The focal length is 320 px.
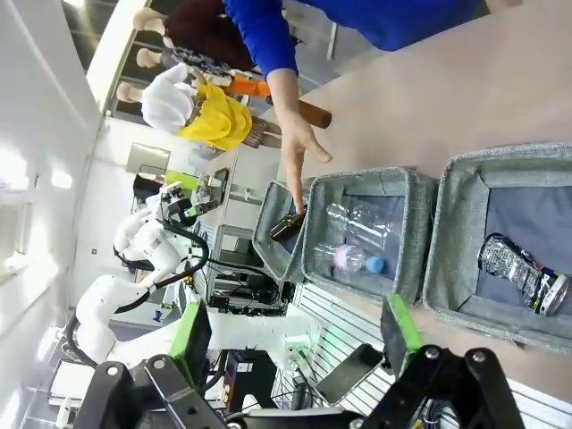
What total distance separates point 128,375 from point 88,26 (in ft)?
19.137

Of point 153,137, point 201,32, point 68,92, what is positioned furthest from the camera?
point 153,137

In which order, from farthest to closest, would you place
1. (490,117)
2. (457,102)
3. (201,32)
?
(201,32)
(457,102)
(490,117)

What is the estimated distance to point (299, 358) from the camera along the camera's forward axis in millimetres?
958

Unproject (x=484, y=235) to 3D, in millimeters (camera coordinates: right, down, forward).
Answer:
(289, 22, 413)

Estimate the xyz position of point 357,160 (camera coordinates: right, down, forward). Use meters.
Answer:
(0.169, -0.142, 0.748)

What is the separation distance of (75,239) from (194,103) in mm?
4201

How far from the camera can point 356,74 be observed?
815 millimetres

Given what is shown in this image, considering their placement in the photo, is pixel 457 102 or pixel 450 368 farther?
pixel 457 102

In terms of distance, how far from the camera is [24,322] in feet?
8.447

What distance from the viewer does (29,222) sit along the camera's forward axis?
255.9 centimetres

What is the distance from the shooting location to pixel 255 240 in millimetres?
1024

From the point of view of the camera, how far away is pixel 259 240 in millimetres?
1034

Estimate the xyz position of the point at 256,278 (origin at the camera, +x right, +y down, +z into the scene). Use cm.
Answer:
(-26.2, 50.0, 274.3)

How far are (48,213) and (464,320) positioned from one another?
14.193 ft

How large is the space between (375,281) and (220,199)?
76.81 inches

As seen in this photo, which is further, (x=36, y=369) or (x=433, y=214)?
(x=36, y=369)

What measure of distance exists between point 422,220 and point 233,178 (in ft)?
6.661

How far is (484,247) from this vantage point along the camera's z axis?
363mm

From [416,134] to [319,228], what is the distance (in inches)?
11.67

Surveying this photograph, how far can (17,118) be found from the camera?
2.003 metres

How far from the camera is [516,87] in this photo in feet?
1.268

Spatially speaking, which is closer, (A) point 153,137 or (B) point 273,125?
(B) point 273,125
